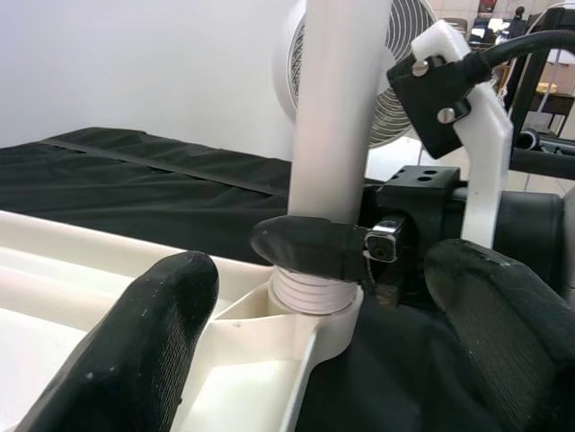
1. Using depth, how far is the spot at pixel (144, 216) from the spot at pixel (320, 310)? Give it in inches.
8.8
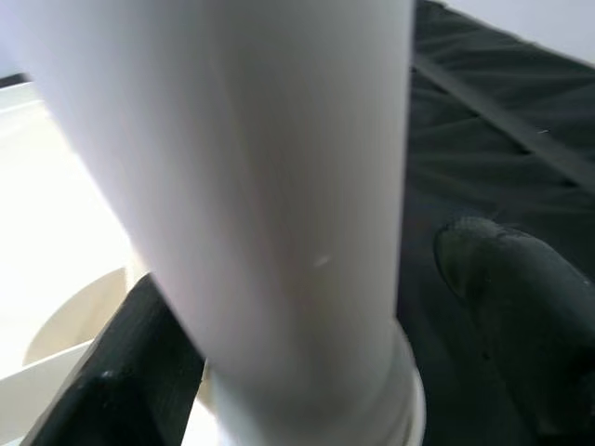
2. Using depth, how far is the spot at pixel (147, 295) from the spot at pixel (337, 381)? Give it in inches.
1.4
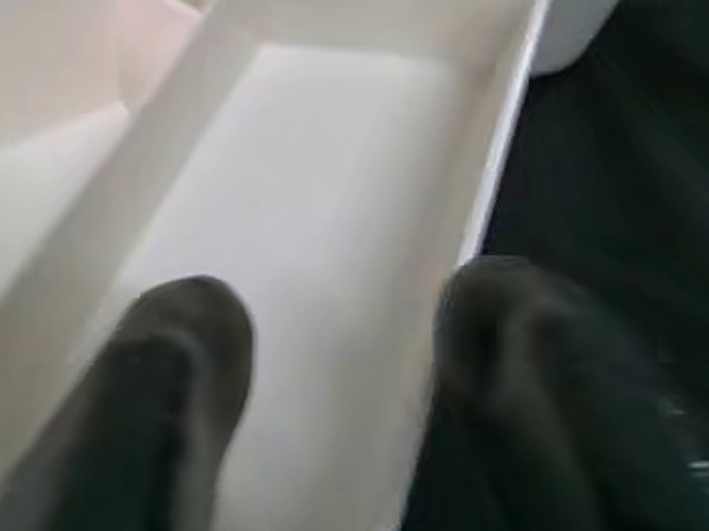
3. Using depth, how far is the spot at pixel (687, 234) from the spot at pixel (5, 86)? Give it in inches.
5.5
